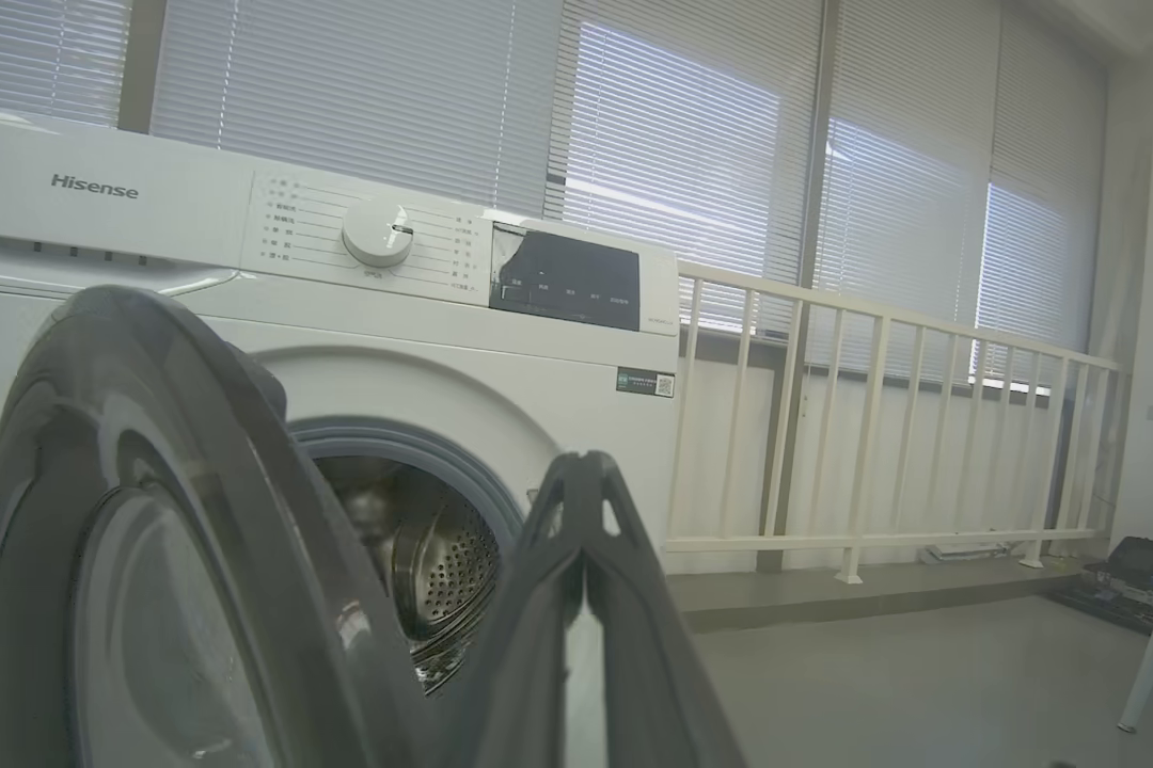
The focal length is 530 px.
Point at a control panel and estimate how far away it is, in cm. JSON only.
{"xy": [362, 236], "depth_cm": 40.8}
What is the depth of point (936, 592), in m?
1.61
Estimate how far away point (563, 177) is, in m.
1.34
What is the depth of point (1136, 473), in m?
1.84
